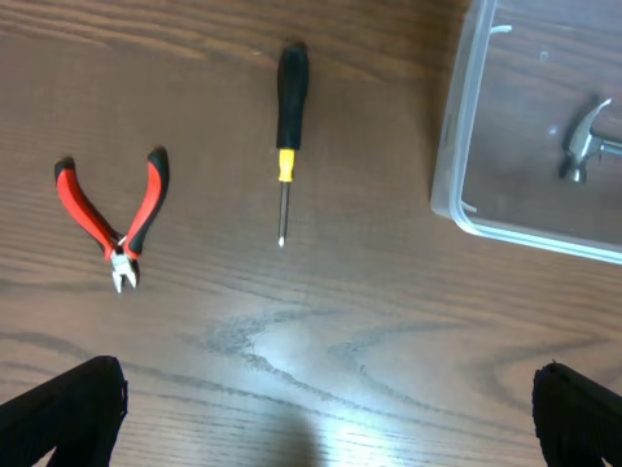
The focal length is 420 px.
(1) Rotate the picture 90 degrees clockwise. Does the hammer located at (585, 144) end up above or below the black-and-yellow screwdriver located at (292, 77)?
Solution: below
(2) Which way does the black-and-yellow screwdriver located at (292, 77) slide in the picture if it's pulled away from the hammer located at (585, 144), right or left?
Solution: left
